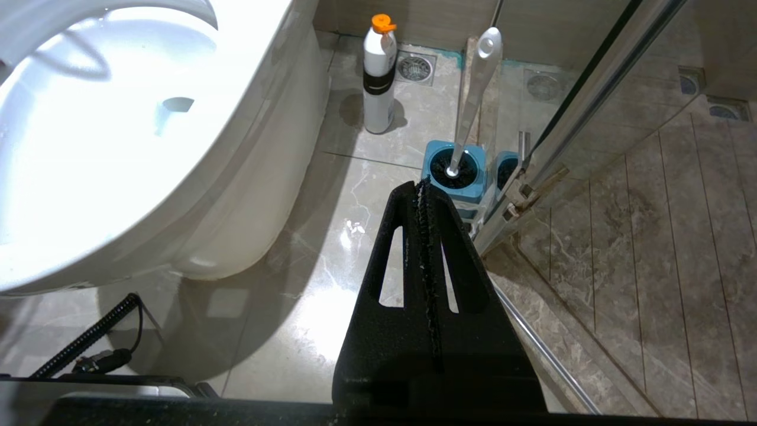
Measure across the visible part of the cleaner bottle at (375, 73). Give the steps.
Real size ≈ 5.9 cm
Edges: (364, 73), (394, 74)
Apparent size = √((394 − 364)² + (74 − 73)²) = 30 px
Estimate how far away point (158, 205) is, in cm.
33.7
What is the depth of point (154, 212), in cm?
33.9
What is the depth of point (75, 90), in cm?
51.7
